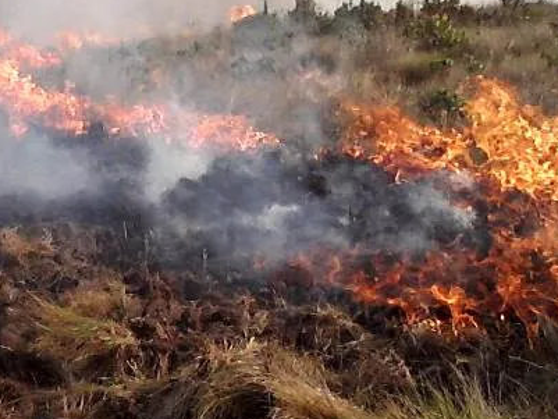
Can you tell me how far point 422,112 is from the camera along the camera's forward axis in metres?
8.45

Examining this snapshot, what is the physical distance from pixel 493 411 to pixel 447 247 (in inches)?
80.3

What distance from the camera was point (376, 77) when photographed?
988 cm

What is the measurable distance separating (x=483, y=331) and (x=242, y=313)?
1387 millimetres

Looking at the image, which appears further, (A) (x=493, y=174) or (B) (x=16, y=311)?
(A) (x=493, y=174)

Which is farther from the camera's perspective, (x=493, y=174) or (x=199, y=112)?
(x=199, y=112)

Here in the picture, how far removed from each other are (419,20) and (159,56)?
3.62m

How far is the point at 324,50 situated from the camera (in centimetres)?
1119

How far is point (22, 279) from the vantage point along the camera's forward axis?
583 centimetres

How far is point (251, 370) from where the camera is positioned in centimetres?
401

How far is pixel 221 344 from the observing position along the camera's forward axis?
4781 mm

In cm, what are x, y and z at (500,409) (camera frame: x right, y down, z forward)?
(99, 91, 395)

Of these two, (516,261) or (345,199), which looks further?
(345,199)

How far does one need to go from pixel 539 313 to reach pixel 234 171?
3.00 metres

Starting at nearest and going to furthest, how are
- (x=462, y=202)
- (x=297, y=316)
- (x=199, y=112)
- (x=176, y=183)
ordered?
(x=297, y=316) < (x=462, y=202) < (x=176, y=183) < (x=199, y=112)

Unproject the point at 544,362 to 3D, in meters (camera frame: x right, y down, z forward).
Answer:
(1.34, 0.79, 4.51)

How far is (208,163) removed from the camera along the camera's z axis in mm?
7484

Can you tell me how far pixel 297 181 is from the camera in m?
6.84

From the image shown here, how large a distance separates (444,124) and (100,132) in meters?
3.42

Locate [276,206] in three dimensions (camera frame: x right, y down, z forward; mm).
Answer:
(-33, -20, 6521)

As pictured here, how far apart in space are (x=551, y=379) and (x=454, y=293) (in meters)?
1.01

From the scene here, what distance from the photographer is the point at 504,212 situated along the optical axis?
5.90m

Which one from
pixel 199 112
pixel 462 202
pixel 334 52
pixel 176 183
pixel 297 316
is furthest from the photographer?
pixel 334 52
